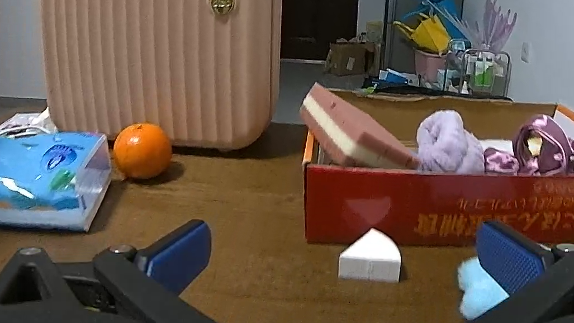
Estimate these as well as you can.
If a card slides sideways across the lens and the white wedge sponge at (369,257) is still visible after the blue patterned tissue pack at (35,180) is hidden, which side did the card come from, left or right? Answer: left
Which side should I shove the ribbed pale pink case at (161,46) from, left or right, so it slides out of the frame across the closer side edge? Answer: right
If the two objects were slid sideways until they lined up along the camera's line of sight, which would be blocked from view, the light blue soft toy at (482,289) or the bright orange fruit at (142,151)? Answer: the bright orange fruit
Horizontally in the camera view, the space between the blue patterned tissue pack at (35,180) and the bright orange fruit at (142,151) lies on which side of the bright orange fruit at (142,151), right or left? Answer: left
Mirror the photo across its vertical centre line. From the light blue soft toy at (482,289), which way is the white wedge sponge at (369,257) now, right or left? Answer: right
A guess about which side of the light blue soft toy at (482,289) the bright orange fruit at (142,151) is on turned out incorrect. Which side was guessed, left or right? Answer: right
